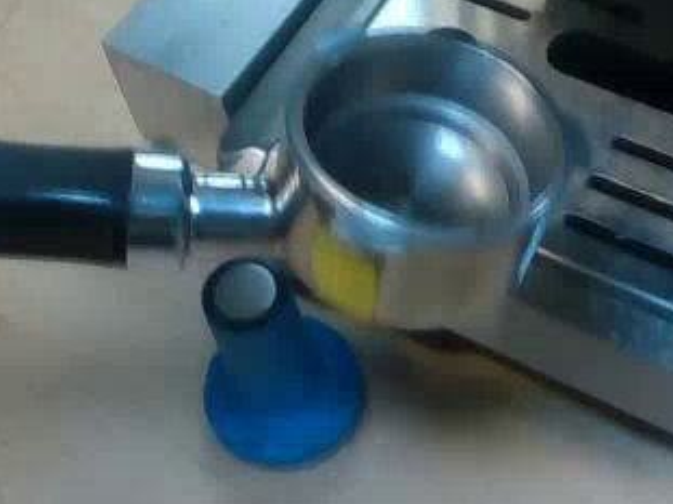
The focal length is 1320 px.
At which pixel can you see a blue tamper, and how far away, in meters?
(280, 368), 0.382 meters

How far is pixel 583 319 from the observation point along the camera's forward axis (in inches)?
14.30

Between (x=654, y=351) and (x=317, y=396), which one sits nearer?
(x=654, y=351)

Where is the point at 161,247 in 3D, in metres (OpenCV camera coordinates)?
(-0.037, -0.001, 0.280)

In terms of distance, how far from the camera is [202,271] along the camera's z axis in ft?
1.492

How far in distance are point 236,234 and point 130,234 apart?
23mm

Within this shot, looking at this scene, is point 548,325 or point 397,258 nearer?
point 397,258

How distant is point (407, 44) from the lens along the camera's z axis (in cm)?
29.7

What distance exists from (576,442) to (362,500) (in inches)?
2.68

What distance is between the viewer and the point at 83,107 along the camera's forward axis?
1.653 ft

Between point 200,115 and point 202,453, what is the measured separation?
0.114 meters

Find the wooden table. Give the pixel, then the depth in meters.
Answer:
[5, 466], 0.426 meters

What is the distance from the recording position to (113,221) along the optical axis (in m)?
0.276

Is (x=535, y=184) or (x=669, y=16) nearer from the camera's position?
(x=535, y=184)

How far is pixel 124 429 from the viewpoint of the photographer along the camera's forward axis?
1.399 ft

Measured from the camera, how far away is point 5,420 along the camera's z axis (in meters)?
0.435

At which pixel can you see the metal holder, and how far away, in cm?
(427, 174), 30.3 cm

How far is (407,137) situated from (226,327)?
89 mm

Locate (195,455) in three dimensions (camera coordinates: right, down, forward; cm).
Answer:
(-4.4, 6.4, 41.8)

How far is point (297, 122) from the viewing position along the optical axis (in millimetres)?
268
